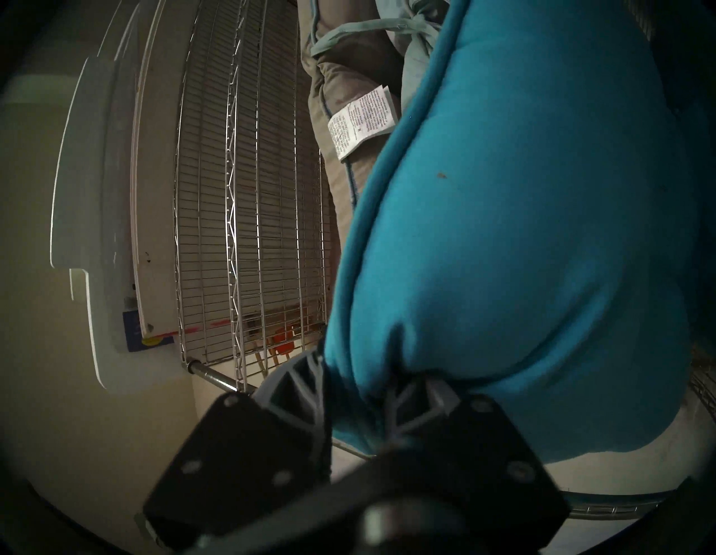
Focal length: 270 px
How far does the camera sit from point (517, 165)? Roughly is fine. That's 3 in.
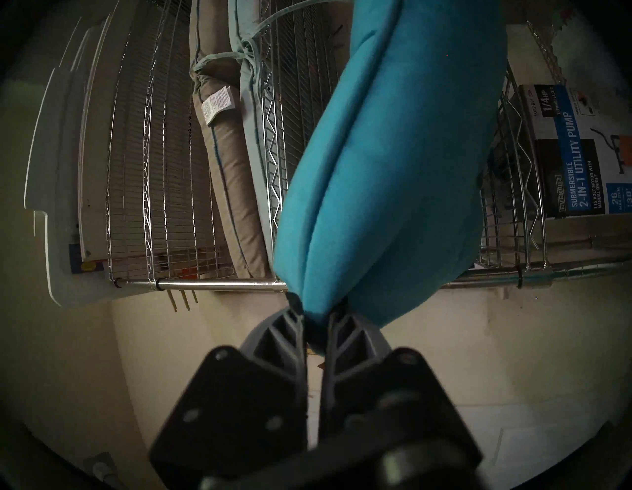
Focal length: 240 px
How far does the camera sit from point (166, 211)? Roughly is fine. That's 25 in.
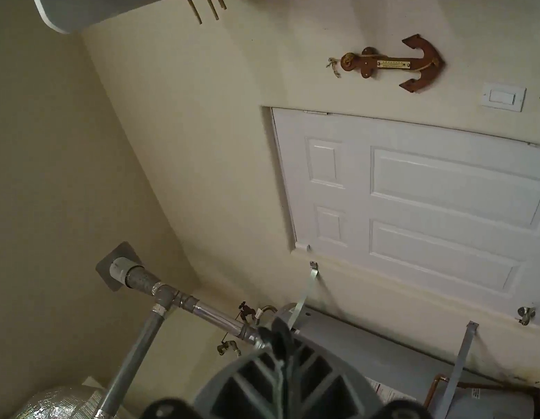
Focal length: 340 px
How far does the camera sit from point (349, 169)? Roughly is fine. That's 54 in.
